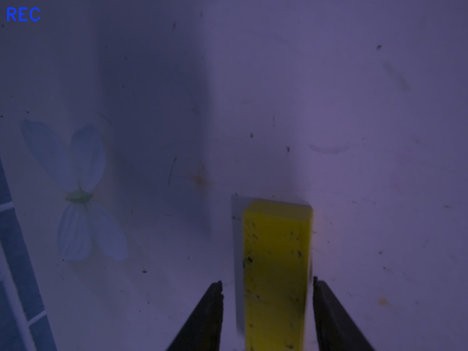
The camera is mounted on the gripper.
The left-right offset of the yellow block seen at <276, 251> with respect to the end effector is 0.5 cm right.
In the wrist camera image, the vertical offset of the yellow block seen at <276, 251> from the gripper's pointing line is 2.2 cm up.
